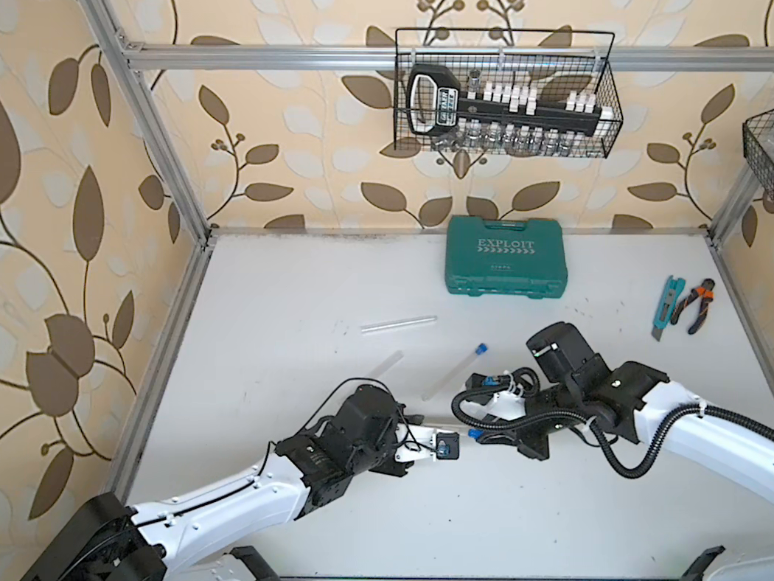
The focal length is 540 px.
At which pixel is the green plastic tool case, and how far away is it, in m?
(536, 266), 1.110 m
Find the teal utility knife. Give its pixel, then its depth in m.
(671, 290), 1.112 m
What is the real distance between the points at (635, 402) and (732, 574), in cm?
22.8
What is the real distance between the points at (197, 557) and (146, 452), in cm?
51.5
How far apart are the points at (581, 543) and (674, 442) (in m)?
0.35
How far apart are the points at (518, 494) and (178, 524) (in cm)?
55.3
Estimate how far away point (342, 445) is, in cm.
65.3
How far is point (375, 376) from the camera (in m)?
1.00
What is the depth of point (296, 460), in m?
0.62
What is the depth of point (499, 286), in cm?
108.8
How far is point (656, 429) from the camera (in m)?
0.56
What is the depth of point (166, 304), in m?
1.15
